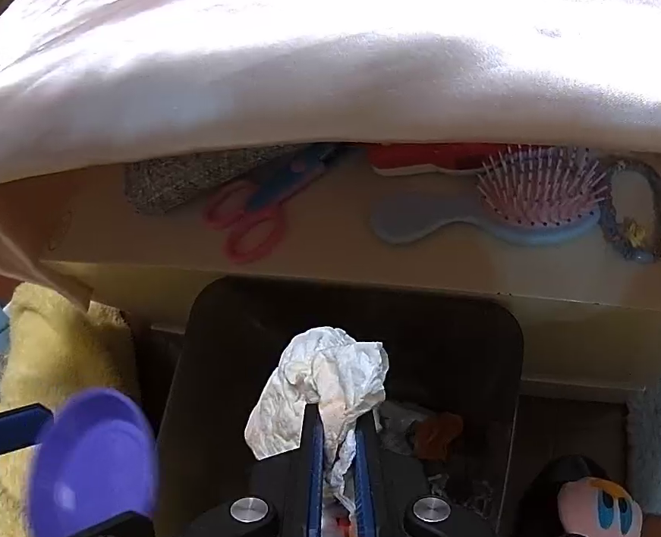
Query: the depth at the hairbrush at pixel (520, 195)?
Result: 23.5 centimeters
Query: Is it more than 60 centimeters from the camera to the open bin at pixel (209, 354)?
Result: No
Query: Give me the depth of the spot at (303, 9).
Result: 11.7 centimeters
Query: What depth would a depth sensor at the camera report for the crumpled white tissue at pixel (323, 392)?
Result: 11.8 centimeters
